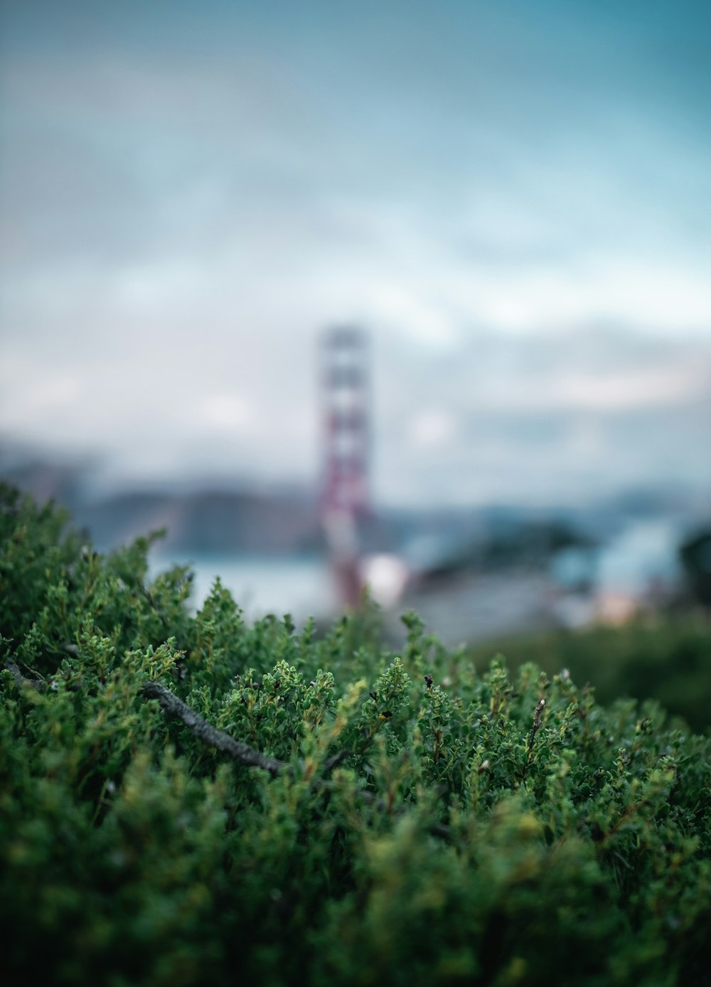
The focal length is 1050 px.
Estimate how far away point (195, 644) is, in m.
1.111
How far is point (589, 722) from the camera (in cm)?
109.4
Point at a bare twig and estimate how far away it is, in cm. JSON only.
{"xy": [210, 730], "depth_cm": 91.4}
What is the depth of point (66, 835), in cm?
74.4
